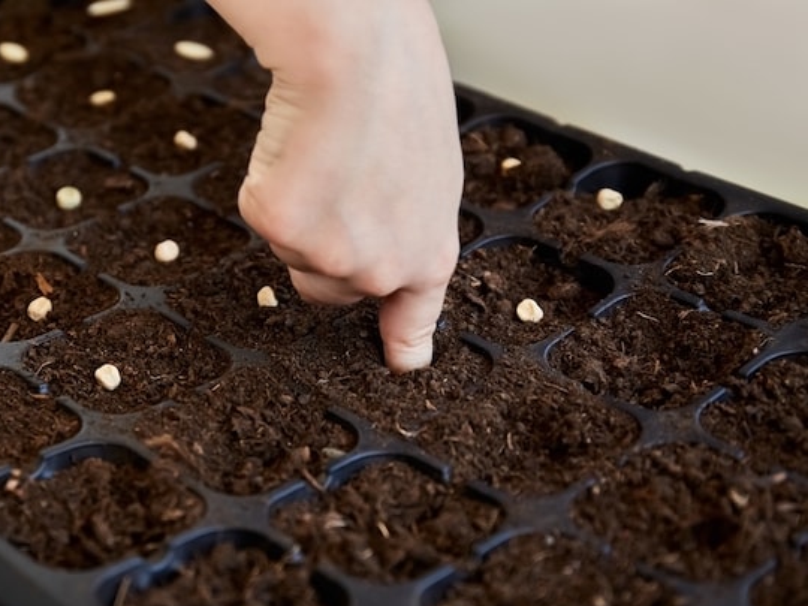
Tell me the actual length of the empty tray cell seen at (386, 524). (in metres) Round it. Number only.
0.05
